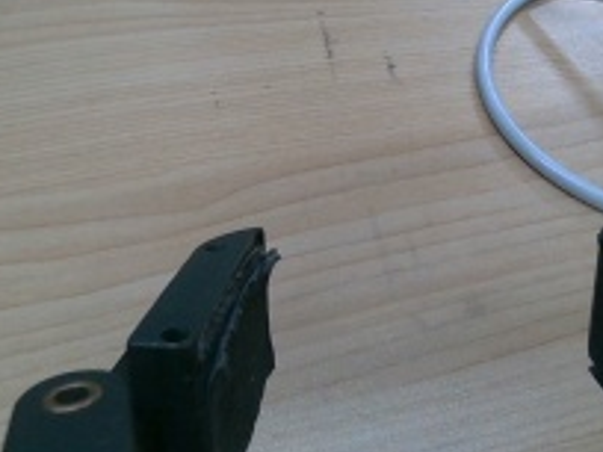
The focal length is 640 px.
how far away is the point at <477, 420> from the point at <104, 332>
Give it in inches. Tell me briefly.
~4.0 inches

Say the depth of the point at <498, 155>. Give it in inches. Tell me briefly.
Roughly 8.0 inches.

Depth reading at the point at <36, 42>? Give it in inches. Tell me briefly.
Estimated at 10.0 inches.

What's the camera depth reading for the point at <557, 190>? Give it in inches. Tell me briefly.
Estimated at 7.6 inches.

